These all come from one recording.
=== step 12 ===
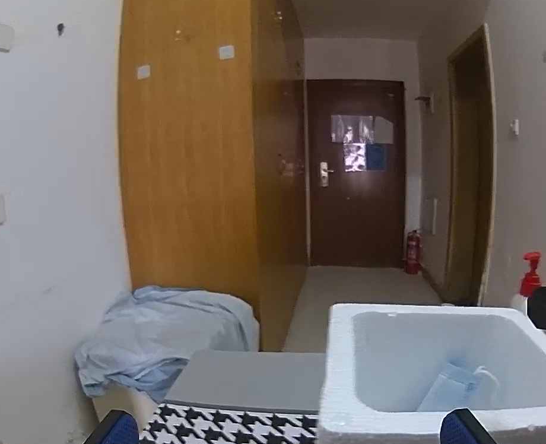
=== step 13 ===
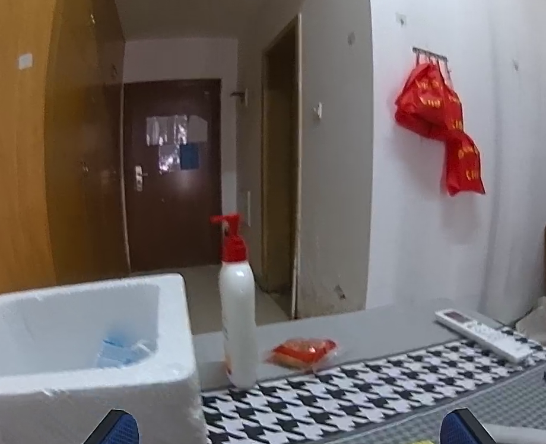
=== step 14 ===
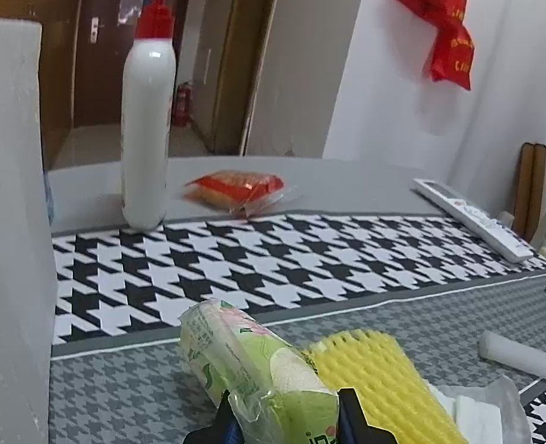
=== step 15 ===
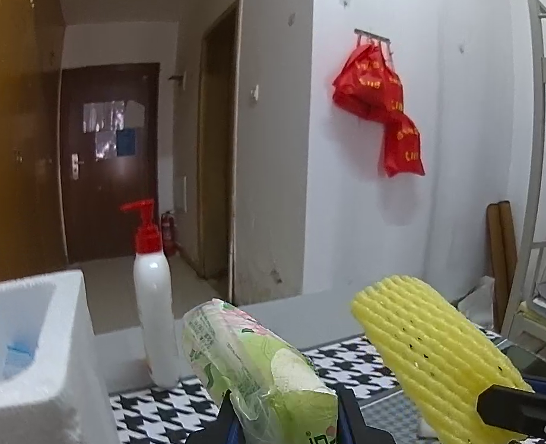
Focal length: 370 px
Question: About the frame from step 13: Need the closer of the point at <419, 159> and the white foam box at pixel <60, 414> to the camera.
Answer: Out of the point at <419, 159> and the white foam box at pixel <60, 414>, closest to the camera is the white foam box at pixel <60, 414>.

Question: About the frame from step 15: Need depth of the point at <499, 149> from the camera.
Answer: Looking through the camera, the point at <499, 149> is about 202 centimetres away.

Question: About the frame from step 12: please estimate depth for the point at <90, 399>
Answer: The depth at the point at <90, 399> is 113 centimetres.

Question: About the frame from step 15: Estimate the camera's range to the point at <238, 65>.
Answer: The estimated depth of the point at <238, 65> from the camera is 205 centimetres.

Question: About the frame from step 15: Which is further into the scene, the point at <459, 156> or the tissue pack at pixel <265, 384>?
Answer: Seen from the camera, of the point at <459, 156> and the tissue pack at pixel <265, 384> the further one is the point at <459, 156>.

